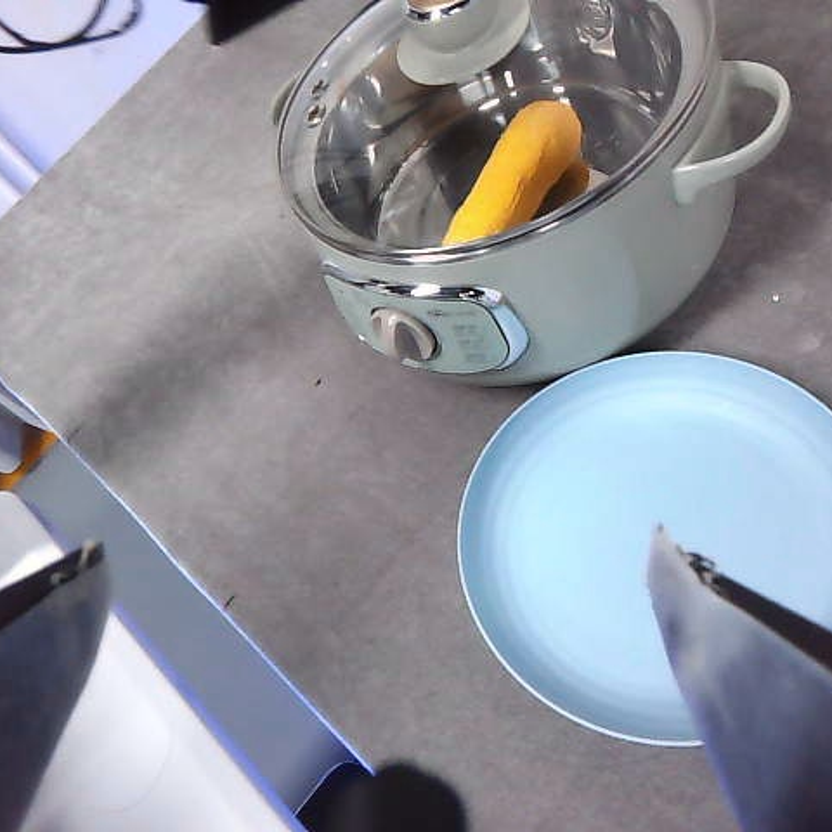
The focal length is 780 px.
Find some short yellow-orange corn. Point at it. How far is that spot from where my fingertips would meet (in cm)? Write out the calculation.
Where the fingertips would meet: at (385, 564), depth ≈ 13.4 cm
Short yellow-orange corn: at (515, 170), depth ≈ 45.4 cm
Ahead = object depth - fingertip depth = 45.4 - 13.4 = 32.0 cm
Right of the fingertips ≈ 7.5 cm
Down from the fingertips ≈ -16.7 cm
Distance = √(ahead² + right² + down²) = √(32.0² + 7.5² + (-16.7)²) = 36.9 cm
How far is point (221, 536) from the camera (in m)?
0.510
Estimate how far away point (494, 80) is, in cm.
52.1
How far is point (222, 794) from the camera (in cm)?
42.2
